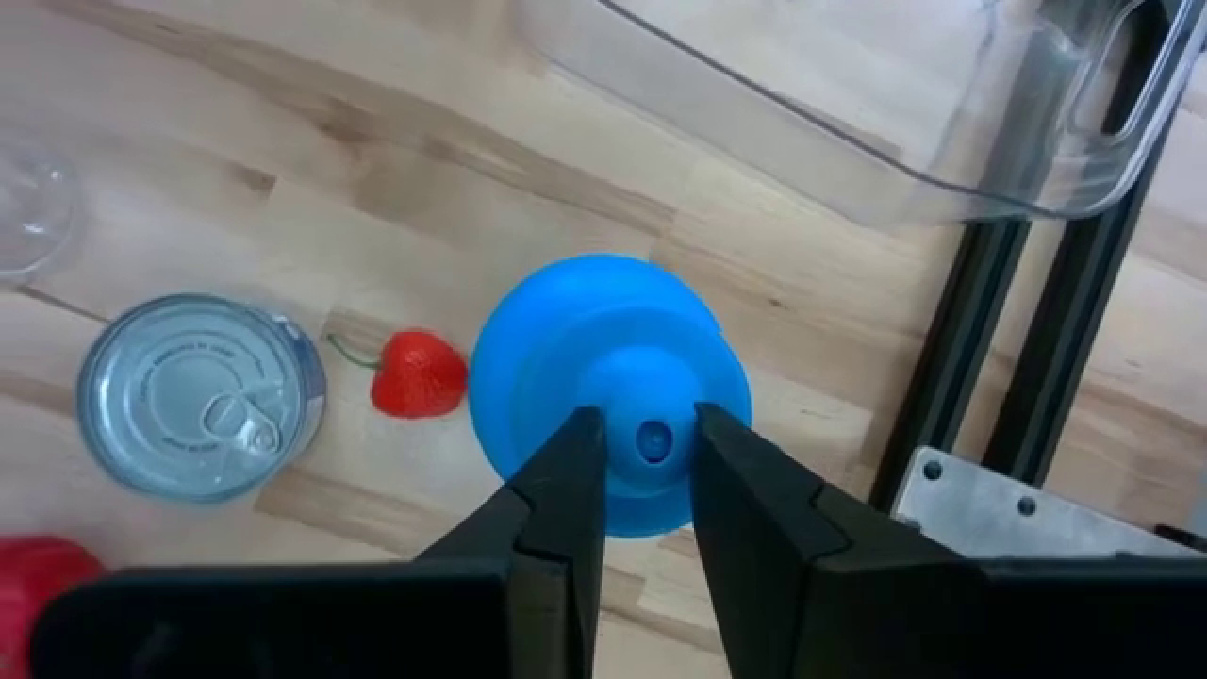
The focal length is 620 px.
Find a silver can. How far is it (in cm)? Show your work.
Pixel: (198, 398)
Endpoints: (172, 498), (226, 300)
Span in the image = sqrt((226 - 172)**2 + (498 - 300)**2) = 205 px
True span ~ 8.2 cm
Depth = focal length * true span / span in the image = 620 * 8.2 / 205 = 24.8 cm
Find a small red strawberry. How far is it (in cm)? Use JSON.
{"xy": [417, 374], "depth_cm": 25.6}
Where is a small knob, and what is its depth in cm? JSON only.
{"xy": [653, 444], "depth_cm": 10.3}
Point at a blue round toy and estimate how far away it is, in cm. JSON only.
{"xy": [608, 385], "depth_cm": 10.9}
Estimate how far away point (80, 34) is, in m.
0.264
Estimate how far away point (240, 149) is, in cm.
27.3
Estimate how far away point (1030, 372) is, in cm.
30.8
